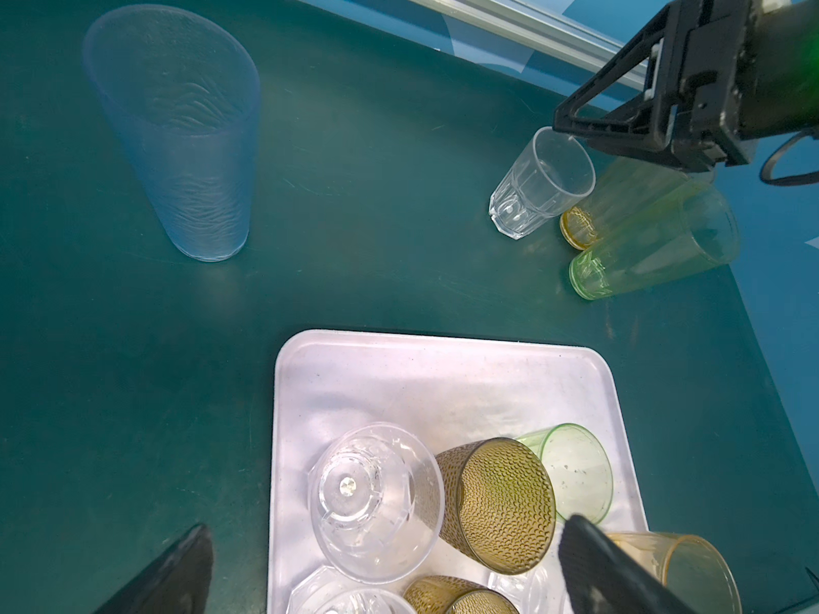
The gripper's remaining advance to be level with the tray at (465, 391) is 22.0 cm.
To be in line with the tray, the fingertips should slide 8.3 cm to the right.
